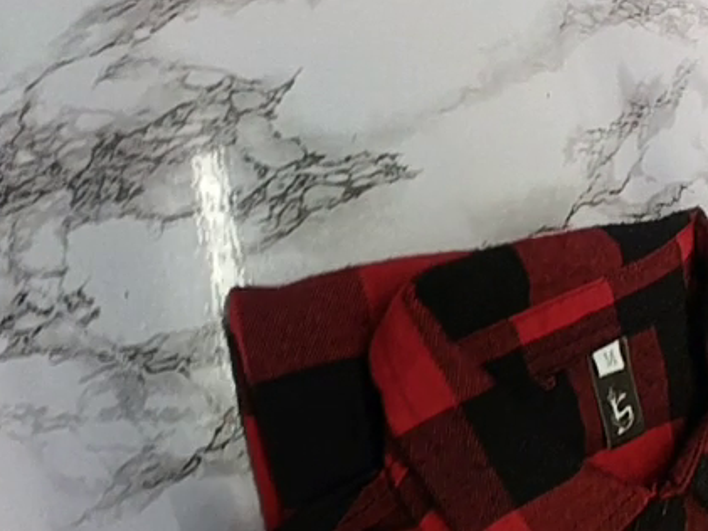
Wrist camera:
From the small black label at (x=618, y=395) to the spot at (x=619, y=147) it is 4.9 in.
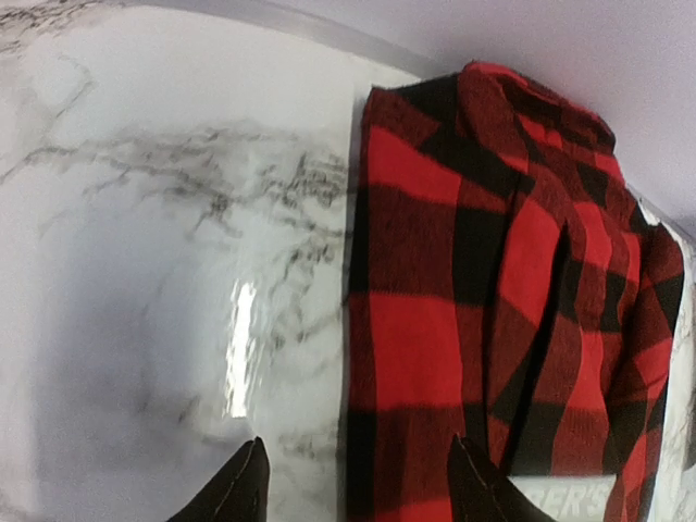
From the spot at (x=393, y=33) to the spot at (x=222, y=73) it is 3.5 in.
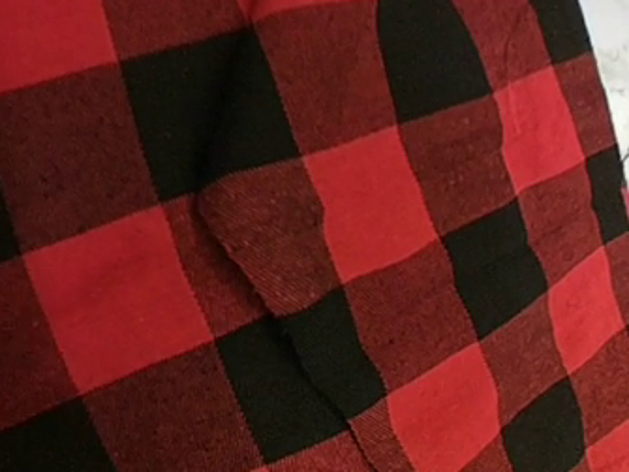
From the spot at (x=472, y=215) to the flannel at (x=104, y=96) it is 4.7 in.
